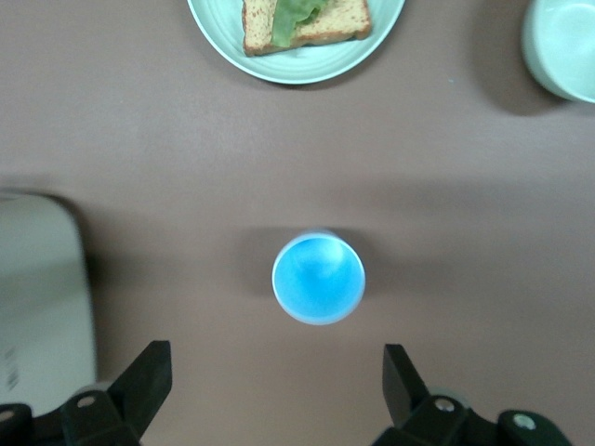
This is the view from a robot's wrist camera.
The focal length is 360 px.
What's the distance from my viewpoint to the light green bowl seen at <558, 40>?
32.2 centimetres.
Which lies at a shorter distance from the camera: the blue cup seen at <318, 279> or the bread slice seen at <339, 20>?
The bread slice.
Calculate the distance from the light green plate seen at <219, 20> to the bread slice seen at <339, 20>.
11.0 centimetres.
